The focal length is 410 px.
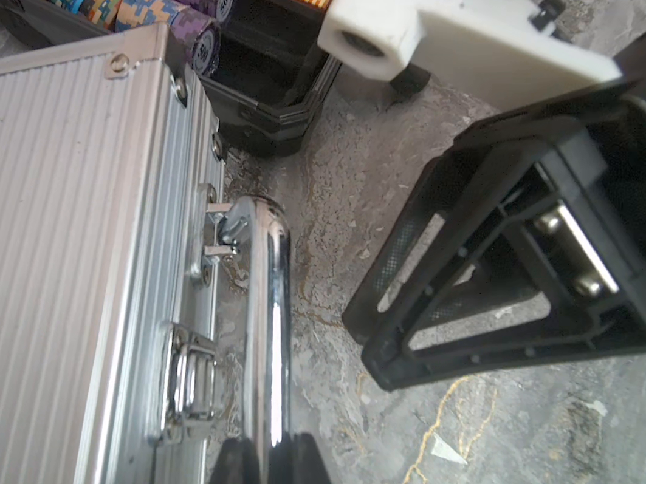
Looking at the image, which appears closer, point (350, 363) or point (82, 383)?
point (82, 383)

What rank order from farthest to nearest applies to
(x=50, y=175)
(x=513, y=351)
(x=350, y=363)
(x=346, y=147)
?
(x=346, y=147) > (x=350, y=363) > (x=513, y=351) > (x=50, y=175)

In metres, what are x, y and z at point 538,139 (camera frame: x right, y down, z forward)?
(0.058, -0.027, 0.120)

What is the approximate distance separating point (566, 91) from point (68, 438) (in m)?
0.158

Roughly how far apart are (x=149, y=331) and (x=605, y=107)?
5.15 inches

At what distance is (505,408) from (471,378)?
0.070 ft

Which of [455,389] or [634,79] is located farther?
[455,389]

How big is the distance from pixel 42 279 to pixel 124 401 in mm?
40

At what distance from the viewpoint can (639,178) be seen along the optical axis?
11.2cm

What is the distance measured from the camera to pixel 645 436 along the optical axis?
25.0 cm

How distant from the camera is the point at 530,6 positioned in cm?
12.4

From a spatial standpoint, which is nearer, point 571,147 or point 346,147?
point 571,147

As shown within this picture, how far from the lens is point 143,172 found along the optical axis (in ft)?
0.352

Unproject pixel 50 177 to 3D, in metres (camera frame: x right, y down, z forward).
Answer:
(-0.081, -0.018, 0.111)

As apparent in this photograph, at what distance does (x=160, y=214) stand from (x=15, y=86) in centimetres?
7.5

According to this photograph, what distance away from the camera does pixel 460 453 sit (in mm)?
225

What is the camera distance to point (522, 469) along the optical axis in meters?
0.230

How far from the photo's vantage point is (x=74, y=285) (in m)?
0.098

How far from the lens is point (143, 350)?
0.320 ft

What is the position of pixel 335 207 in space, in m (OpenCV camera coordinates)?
(0.005, -0.020, 0.258)

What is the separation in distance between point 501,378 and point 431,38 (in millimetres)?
183

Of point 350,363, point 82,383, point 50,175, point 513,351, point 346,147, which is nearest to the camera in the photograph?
point 82,383

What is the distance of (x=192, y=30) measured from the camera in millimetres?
223
